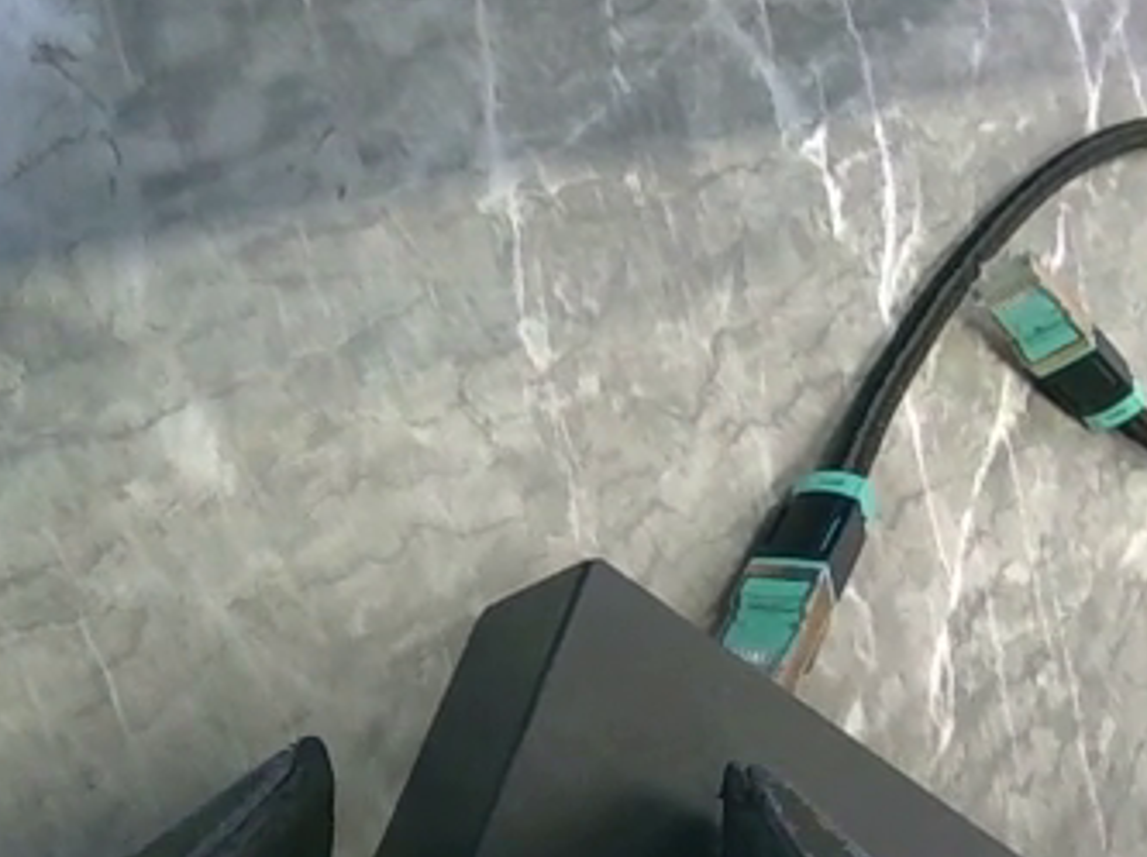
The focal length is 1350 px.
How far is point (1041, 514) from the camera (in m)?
0.247
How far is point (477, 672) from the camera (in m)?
0.160
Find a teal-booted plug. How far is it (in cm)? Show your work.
Location: (1066, 359)
Edge pixels: (985, 275), (1128, 418)
Span in pixels = √((1128 - 985)² + (418 - 275)²) = 202 px
True span ≈ 4.0 cm
Distance from the camera = focal length · true span / span in pixels = 1350 · 4.0 / 202 = 26.7 cm
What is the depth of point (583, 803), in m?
0.144
